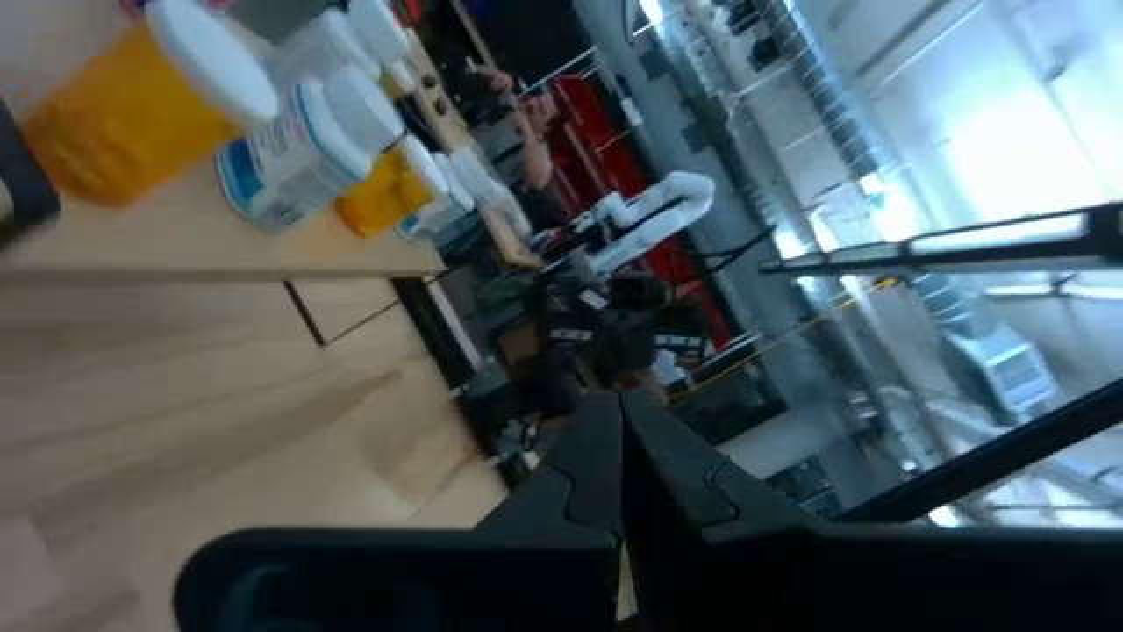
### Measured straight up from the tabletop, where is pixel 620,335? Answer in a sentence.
Measured up from the tabletop, pixel 620,335 is at 0.251 meters.

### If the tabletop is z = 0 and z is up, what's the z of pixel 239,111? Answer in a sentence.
Pixel 239,111 is 0.213 meters above the tabletop.

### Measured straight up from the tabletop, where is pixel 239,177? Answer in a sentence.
Measured up from the tabletop, pixel 239,177 is at 0.159 meters.

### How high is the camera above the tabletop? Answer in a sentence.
The camera is 0.300 meters above the tabletop.

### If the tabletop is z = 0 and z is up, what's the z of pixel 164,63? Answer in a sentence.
Measured up from the tabletop, pixel 164,63 is at 0.206 meters.

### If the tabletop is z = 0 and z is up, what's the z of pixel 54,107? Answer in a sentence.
Relative to the tabletop, the height of pixel 54,107 is 0.166 meters.

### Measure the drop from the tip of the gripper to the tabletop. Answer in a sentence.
The fingertips are 0.282 meters off the tabletop.

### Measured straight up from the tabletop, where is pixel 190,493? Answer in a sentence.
Relative to the tabletop, the height of pixel 190,493 is 0.000 meters.

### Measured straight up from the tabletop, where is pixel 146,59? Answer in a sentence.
Pixel 146,59 is 0.202 meters above the tabletop.

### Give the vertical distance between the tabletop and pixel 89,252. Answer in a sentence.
Pixel 89,252 is 0.150 meters above the tabletop.

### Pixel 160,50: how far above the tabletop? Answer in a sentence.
Pixel 160,50 is 0.207 meters above the tabletop.

